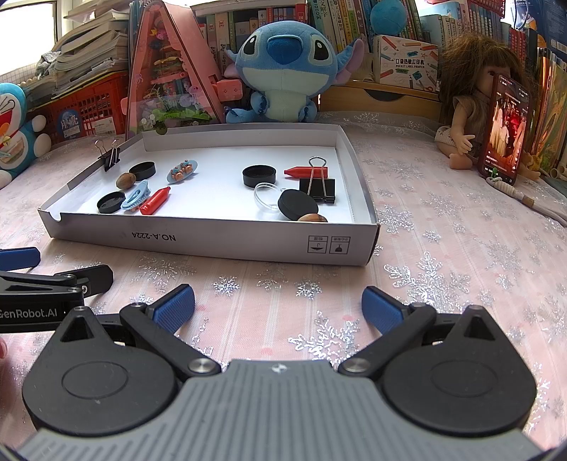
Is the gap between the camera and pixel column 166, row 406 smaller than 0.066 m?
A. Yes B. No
A
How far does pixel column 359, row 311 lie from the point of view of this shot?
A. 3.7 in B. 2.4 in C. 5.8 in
C
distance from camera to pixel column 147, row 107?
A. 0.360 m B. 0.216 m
A
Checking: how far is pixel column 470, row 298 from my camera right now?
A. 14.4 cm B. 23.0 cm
A
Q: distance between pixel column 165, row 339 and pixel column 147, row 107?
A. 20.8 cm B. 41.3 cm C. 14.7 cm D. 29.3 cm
B
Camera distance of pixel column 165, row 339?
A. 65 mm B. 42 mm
A
